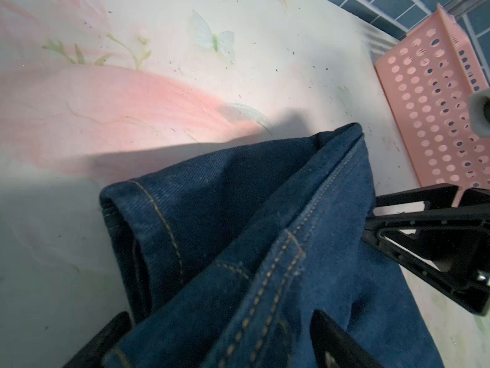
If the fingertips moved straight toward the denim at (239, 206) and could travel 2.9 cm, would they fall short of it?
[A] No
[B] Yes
[B]
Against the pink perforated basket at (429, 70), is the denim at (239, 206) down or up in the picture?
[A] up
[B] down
[B]
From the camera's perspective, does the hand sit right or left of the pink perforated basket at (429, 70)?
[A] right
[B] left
[B]
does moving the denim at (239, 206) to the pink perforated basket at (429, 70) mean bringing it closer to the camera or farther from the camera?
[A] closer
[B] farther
[B]
